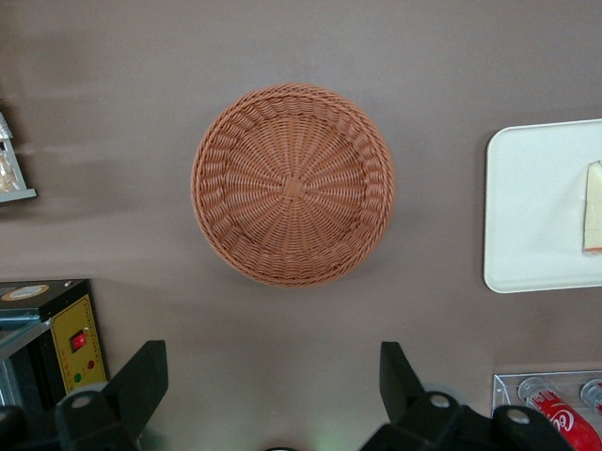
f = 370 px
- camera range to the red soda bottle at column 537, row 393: 605 millimeters
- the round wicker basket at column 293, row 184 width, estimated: 289 millimeters
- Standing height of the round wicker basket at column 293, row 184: 58 millimeters
